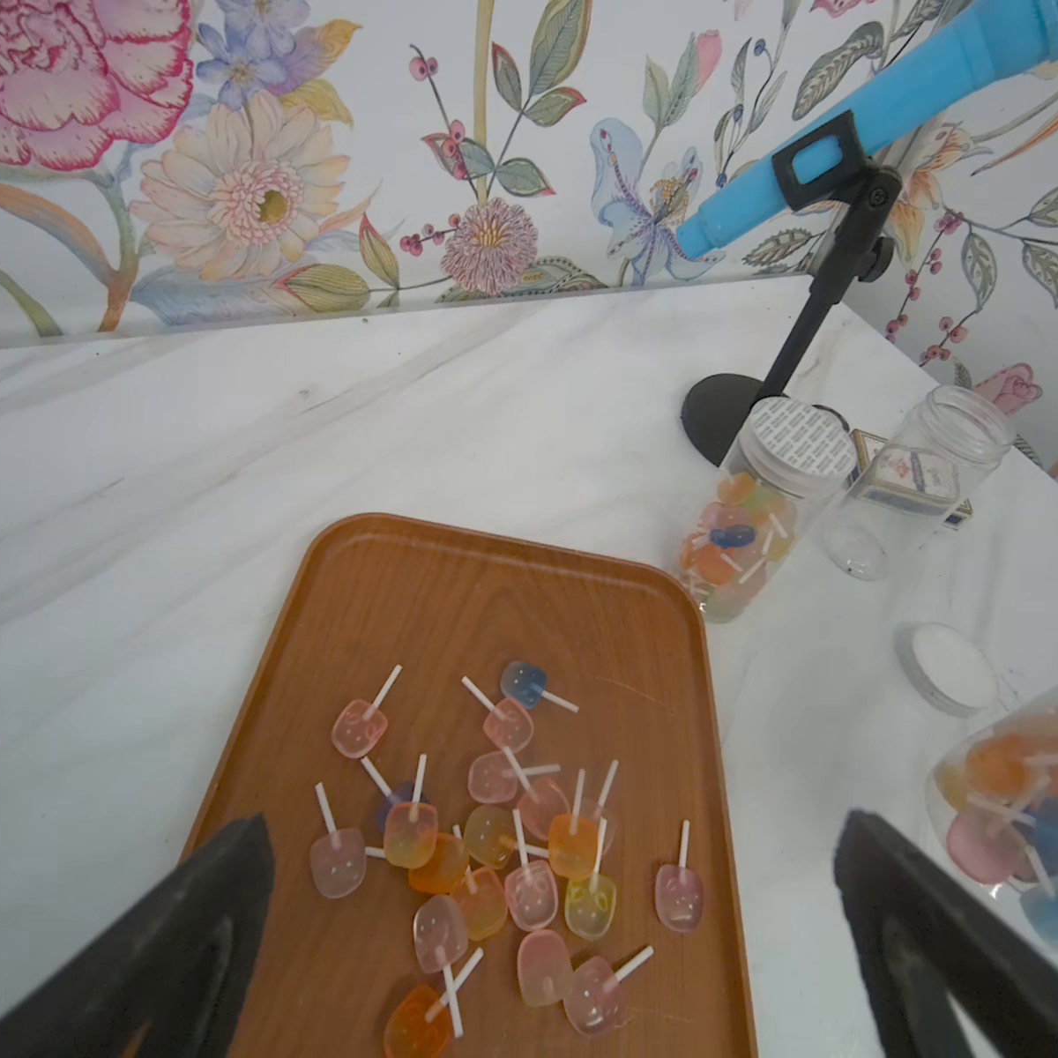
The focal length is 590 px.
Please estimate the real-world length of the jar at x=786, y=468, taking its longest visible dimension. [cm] 12.3
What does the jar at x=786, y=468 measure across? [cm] 4.7
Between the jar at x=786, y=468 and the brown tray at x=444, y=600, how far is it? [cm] 18.4
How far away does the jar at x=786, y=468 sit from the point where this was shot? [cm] 27.2
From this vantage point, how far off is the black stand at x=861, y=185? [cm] 35.9
